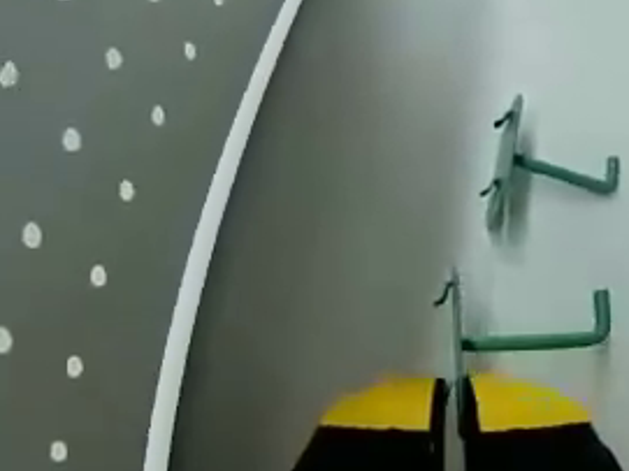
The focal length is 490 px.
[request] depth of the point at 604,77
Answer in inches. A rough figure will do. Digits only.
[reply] 6
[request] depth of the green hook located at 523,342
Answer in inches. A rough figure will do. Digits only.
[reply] 5
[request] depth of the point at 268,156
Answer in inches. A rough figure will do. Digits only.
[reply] 7
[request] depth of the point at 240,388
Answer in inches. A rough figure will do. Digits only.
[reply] 6
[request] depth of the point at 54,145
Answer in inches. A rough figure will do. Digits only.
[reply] 4
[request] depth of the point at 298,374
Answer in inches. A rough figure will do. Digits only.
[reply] 6
